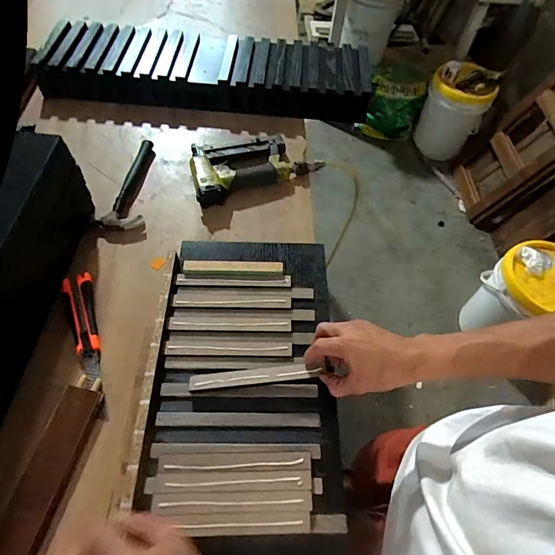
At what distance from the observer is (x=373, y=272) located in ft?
5.687

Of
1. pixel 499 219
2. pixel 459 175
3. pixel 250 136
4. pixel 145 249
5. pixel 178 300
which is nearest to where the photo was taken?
pixel 178 300

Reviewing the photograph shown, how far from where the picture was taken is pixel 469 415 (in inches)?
18.77

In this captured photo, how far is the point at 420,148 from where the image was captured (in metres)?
2.228

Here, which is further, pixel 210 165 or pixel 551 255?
pixel 551 255

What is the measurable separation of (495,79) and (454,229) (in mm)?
813

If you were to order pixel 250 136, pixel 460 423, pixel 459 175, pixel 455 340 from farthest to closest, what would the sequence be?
pixel 459 175, pixel 250 136, pixel 460 423, pixel 455 340

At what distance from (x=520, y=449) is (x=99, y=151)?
30.81 inches

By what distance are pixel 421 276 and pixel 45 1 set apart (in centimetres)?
162.1

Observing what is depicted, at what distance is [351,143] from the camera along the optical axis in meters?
2.130

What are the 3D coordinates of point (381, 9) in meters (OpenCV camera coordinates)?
(0.590, -1.521, 2.187)

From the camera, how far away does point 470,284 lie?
5.666 ft

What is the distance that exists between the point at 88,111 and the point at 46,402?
58.3 cm

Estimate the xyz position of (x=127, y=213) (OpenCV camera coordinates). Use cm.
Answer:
(-26.1, -11.1, 67.1)

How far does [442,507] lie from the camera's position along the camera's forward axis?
373 mm

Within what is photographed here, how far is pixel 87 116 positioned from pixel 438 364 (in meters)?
0.799

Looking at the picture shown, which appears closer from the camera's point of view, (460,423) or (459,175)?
(460,423)

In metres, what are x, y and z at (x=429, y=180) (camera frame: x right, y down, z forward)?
(0.835, -0.530, 2.114)

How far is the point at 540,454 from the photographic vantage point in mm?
282

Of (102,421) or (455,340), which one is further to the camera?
(102,421)

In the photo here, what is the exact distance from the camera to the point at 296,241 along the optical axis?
644mm

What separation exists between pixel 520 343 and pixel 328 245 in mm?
1483

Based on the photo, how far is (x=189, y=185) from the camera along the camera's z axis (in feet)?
2.335
